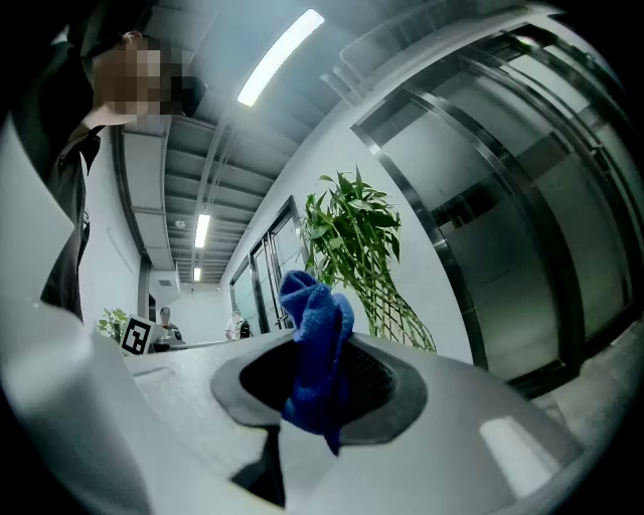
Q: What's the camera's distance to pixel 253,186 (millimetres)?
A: 2436
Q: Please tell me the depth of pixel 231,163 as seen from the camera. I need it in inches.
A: 74.5
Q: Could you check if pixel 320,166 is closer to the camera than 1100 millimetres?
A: no
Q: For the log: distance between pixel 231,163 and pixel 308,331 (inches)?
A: 106.6
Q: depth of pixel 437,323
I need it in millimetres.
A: 819
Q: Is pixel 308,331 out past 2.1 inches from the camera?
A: yes
